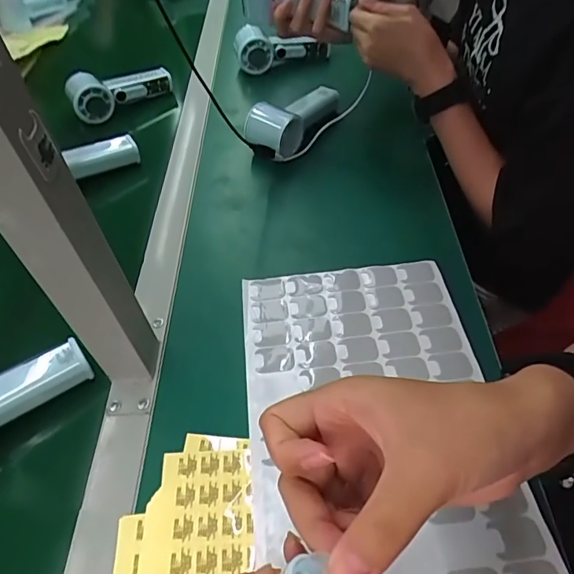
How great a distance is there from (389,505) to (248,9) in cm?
57.7

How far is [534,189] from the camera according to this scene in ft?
1.70

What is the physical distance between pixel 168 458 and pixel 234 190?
324 millimetres

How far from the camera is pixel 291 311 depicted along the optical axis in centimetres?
44.1

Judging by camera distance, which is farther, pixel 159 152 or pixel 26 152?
pixel 159 152

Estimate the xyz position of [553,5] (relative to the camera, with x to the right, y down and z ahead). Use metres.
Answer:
(0.251, -0.266, 0.440)

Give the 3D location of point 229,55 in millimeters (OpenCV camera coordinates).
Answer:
(-88, -353, 714)

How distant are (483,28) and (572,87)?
0.20 meters

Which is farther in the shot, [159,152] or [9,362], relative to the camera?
[159,152]

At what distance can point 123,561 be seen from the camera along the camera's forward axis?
1.075 feet

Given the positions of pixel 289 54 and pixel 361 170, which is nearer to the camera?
pixel 361 170

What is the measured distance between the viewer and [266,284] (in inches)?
18.30

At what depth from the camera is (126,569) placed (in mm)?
323

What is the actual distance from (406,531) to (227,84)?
0.69m

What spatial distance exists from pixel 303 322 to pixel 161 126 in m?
0.47

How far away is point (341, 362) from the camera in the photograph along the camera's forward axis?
1.322 feet

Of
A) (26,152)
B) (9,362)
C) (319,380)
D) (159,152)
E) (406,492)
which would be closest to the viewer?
(406,492)

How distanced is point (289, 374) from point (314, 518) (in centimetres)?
20.8

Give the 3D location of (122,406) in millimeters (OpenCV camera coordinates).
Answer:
(-141, 103, 401)

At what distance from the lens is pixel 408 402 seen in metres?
0.20

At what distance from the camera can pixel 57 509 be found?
2.565ft

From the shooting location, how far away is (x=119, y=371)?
15.76 inches

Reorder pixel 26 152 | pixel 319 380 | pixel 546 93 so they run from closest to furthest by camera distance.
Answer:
pixel 26 152, pixel 319 380, pixel 546 93
